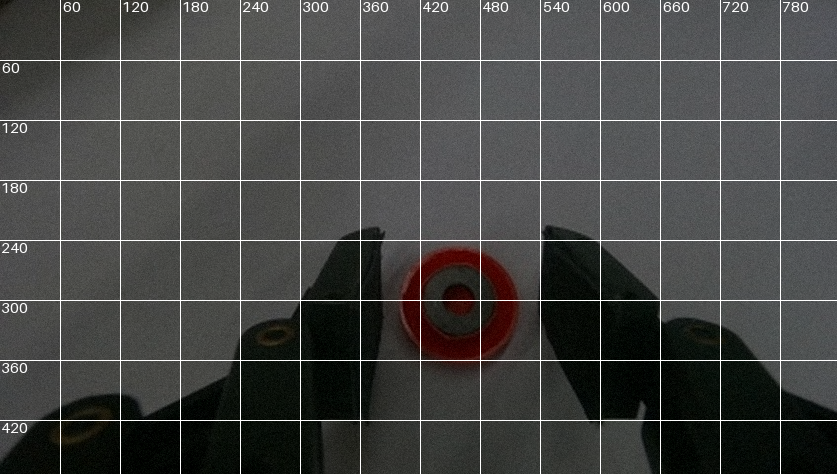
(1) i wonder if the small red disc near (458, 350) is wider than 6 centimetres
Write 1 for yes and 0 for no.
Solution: 0
